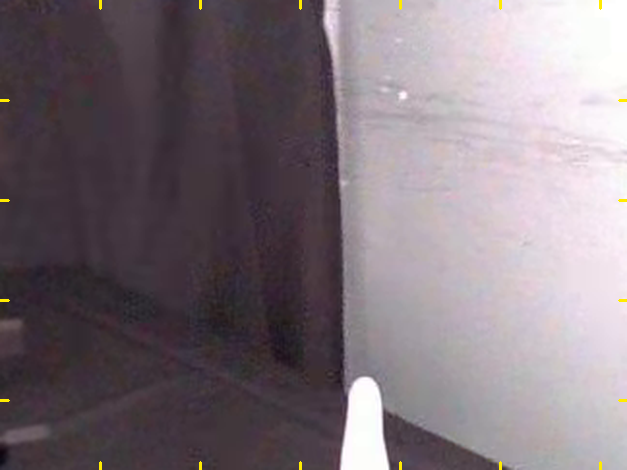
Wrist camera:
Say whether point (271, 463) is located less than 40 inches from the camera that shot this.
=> yes
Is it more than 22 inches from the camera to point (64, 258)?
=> yes
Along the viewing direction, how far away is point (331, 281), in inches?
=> About 37.1 inches from the camera.
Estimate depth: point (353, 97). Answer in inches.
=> Close to 35.5 inches.
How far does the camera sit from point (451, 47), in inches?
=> Roughly 31.0 inches.
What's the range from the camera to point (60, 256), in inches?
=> Looks like 34.2 inches.
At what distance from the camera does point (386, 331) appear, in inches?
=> The camera is 37.3 inches from point (386, 331).
